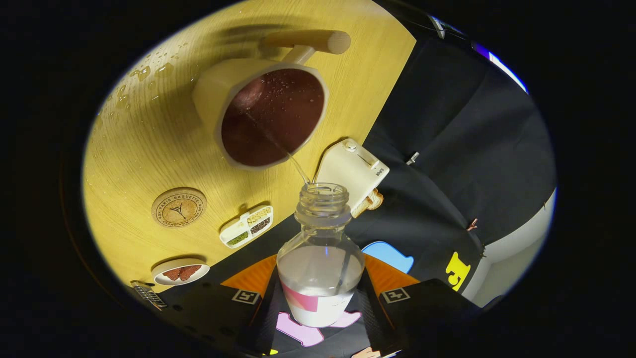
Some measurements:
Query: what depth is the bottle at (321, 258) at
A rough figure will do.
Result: 9 centimetres
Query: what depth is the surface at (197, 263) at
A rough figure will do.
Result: 26 centimetres
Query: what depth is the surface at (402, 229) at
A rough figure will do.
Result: 74 centimetres
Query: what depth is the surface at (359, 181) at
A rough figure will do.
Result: 37 centimetres
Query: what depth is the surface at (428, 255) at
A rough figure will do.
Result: 67 centimetres
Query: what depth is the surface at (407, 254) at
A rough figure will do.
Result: 66 centimetres
